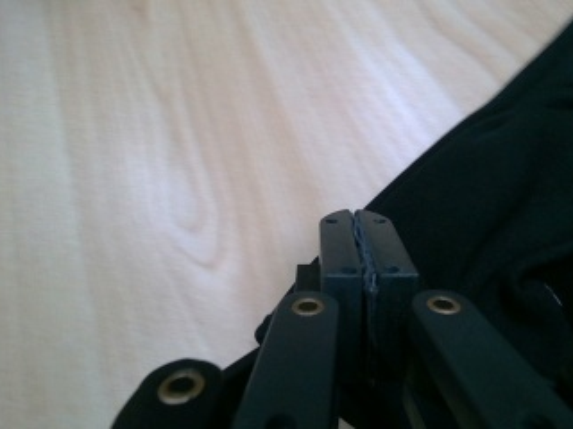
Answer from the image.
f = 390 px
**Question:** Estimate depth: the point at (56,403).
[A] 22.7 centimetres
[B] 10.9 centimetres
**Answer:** [B]

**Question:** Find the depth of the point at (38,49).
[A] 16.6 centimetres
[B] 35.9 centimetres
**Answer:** [A]

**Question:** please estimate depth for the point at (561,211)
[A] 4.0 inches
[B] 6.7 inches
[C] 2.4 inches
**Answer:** [A]

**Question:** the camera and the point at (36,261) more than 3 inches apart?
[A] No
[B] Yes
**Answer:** [B]

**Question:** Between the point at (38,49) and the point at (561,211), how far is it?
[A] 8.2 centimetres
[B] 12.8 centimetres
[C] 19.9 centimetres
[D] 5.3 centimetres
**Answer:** [C]

